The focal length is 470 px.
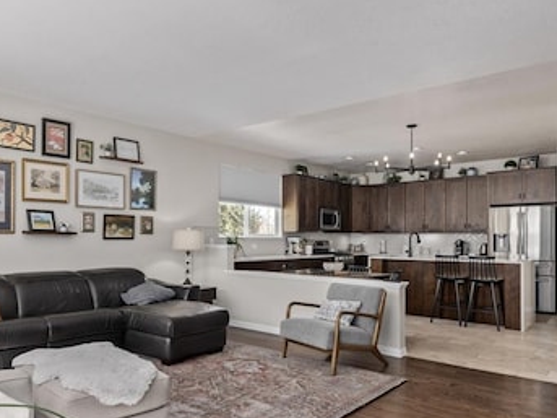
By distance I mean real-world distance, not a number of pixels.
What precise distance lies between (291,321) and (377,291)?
88 cm

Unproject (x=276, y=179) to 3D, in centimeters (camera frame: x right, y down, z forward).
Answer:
(-9, -52, 875)

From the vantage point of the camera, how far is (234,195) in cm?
764

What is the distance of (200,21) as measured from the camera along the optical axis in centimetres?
310

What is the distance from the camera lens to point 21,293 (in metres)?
4.14

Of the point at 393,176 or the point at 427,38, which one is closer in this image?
the point at 427,38

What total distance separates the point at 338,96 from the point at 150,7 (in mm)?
2376

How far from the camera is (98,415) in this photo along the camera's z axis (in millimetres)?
2184

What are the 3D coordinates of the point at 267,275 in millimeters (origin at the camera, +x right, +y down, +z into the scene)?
(-183, 869, 6061)

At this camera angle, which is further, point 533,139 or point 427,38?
point 533,139

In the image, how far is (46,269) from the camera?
477 centimetres

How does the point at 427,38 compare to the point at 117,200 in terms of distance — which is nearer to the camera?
the point at 427,38

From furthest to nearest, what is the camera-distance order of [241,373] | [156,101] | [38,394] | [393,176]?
1. [393,176]
2. [156,101]
3. [241,373]
4. [38,394]

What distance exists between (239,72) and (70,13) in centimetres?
154

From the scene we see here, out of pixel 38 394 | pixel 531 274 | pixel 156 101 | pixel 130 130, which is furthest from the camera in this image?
pixel 531 274

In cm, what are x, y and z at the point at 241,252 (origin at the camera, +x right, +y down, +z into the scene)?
(-65, 72, 755)

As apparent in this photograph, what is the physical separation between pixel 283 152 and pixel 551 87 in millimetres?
4030

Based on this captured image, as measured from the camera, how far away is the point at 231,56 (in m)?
3.71

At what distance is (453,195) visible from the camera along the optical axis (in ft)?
30.7

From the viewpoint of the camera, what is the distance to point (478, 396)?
3917 mm

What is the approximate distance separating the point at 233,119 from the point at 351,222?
536 centimetres

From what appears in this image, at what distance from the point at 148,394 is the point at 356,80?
3.21 meters

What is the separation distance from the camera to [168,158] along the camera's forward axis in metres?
6.34
